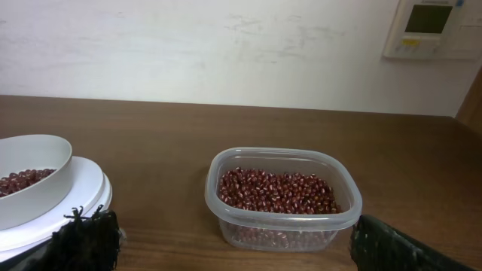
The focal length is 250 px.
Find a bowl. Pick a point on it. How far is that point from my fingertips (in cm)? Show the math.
Where the fingertips would meet: at (238, 224), depth ≈ 9.5 cm
Bowl: at (253, 229), depth ≈ 24.1 cm
Ahead = object depth − fingertip depth = 24.1 − 9.5 = 14.6 cm
Right of the fingertips ≈ 1.5 cm
Down from the fingertips ≈ 5.9 cm
Straight-line distance = √(ahead² + right² + down²) = √(14.6² + 1.5² + 5.9²) = 15.8 cm
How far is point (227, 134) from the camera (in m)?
0.49
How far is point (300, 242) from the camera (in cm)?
25.1
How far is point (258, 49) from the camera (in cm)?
55.5
